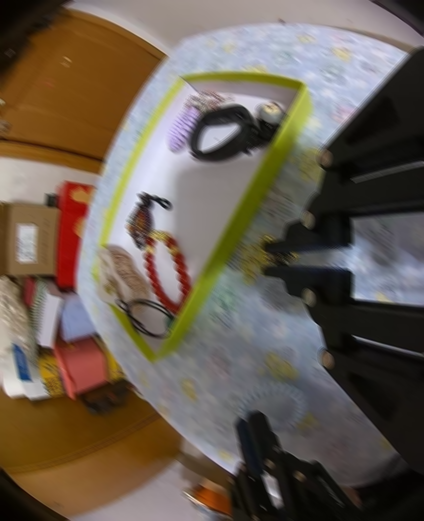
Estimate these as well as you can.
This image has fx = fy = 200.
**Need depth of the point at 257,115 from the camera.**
14.4 cm.

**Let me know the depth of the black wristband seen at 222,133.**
16.2 cm.

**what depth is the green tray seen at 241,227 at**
14.4 cm.

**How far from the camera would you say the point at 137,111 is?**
24.7 cm.

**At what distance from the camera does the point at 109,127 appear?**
67.7 cm.

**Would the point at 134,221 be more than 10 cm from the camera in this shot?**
Yes.

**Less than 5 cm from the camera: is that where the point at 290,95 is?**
No.

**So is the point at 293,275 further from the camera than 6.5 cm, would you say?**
Yes.

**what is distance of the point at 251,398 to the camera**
12.5 cm.

